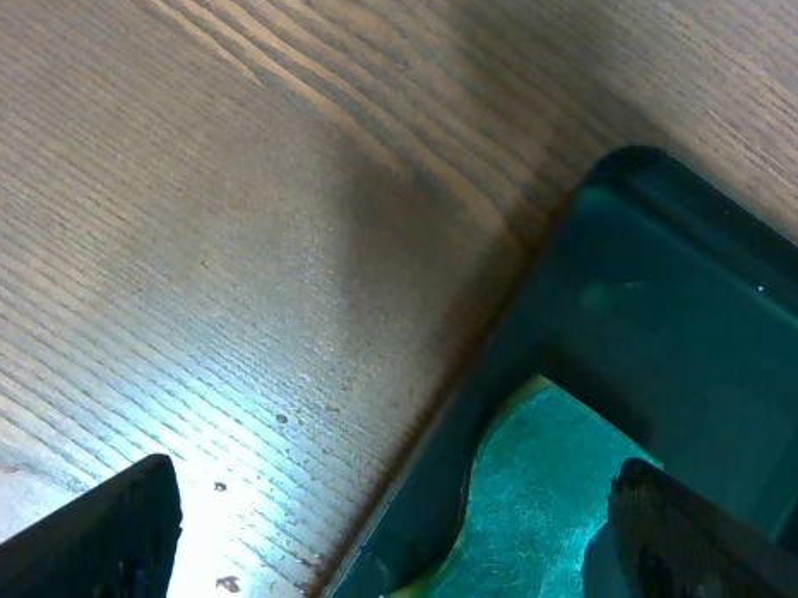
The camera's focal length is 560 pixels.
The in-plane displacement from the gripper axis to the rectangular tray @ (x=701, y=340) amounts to 14.4 cm right and 6.3 cm down.
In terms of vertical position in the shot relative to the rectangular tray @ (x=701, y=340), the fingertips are further down.
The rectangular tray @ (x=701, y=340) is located 21.9 cm from the end effector's fingertips.
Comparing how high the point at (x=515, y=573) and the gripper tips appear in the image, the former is lower.
